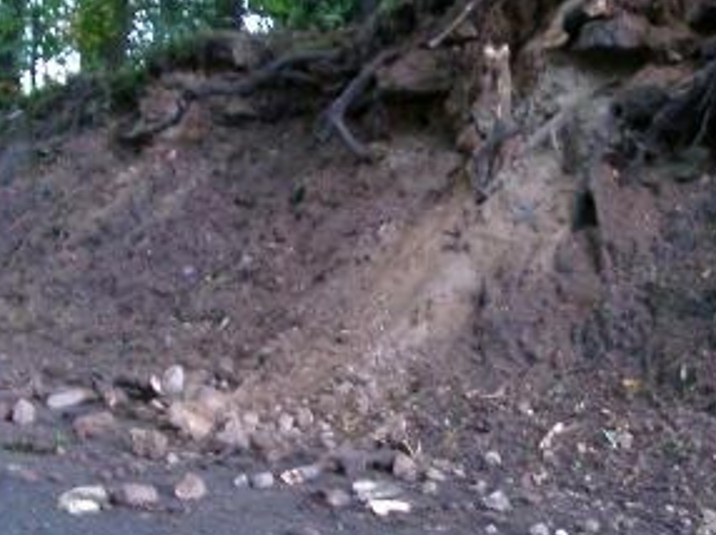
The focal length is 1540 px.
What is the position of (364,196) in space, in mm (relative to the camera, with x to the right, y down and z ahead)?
(44, -491, 10678)

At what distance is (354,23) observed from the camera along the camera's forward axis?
13630 millimetres

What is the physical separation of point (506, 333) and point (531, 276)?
18.2 inches

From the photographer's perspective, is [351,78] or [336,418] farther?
[351,78]

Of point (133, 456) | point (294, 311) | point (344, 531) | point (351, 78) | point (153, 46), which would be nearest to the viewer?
point (344, 531)

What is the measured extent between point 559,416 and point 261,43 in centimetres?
619

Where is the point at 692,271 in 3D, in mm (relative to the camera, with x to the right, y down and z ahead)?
(1801, 20, 8274)

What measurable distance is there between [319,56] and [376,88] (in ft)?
4.20

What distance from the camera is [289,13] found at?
49.1 ft

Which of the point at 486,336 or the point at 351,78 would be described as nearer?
the point at 486,336

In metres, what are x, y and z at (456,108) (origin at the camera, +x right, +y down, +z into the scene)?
(0.67, -1.08, 10.52)

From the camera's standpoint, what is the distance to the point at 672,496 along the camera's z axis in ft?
22.3

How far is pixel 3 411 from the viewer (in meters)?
8.57

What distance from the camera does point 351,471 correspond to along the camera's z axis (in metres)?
7.37

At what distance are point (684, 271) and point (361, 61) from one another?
445 centimetres

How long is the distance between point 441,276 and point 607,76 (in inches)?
72.3

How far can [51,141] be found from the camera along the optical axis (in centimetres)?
1451

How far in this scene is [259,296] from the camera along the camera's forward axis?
1038 cm

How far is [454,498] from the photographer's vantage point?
23.0 ft

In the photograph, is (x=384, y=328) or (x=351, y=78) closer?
(x=384, y=328)

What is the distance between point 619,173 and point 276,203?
316 centimetres

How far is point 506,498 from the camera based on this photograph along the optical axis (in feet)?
22.8

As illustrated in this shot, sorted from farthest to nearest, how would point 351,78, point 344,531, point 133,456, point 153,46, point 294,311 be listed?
point 153,46
point 351,78
point 294,311
point 133,456
point 344,531
